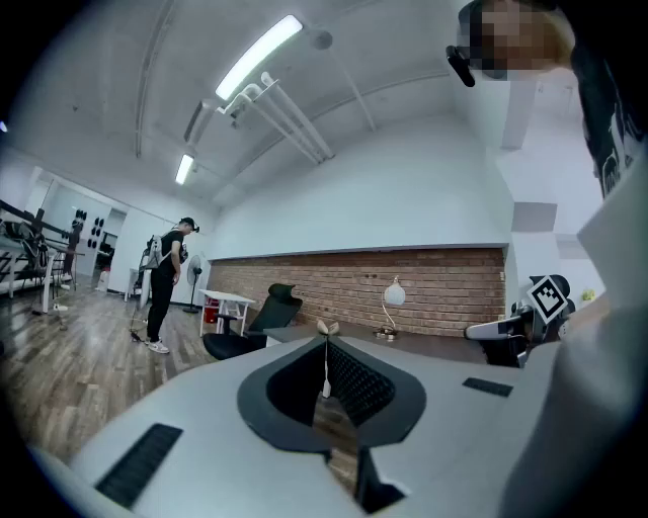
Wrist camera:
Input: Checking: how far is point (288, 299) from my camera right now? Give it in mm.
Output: 1596
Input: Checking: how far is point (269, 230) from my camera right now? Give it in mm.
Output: 2293
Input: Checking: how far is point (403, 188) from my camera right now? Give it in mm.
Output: 1214
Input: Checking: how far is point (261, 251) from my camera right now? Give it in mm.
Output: 2270
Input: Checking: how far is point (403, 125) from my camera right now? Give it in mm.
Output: 1374
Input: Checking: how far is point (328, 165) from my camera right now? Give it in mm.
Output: 1924
